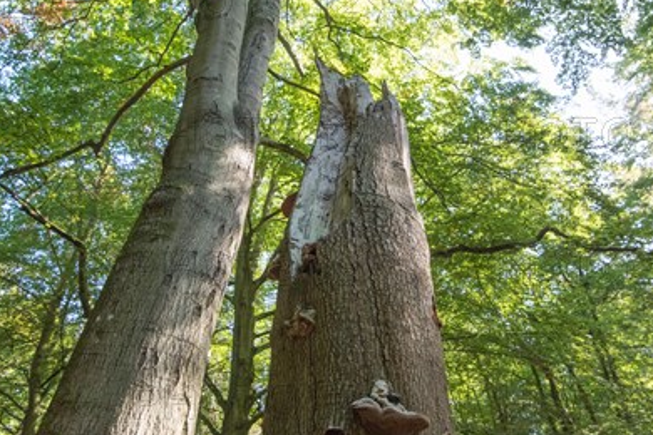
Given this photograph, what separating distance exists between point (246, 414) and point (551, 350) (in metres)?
4.33

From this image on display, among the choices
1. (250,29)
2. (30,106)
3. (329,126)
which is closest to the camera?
(329,126)

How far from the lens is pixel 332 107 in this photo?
2.50m

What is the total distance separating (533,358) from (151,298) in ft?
17.8

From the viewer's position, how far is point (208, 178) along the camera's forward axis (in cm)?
254

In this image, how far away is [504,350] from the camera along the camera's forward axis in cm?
650

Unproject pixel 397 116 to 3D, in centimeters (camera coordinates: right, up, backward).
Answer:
(34, 50, -236)

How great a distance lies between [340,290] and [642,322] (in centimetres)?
1323

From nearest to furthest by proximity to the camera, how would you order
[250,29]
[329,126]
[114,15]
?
[329,126] < [250,29] < [114,15]

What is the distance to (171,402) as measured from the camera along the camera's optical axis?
1.79m

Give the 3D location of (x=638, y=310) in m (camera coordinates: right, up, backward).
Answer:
(7.16, -2.09, -11.88)

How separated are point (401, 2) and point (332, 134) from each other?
302 inches

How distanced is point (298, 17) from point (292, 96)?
104 inches

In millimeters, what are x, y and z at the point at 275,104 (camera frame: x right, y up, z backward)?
(-1006, 2217, -9263)

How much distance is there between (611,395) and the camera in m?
9.10

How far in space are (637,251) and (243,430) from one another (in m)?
5.47

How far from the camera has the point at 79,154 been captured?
8532mm

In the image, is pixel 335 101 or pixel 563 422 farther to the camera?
pixel 563 422

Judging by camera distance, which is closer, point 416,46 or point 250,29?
point 250,29

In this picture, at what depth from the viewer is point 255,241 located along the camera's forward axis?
9.38 meters

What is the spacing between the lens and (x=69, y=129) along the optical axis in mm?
5950

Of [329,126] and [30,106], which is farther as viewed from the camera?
[30,106]

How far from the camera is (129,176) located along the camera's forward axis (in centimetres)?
939
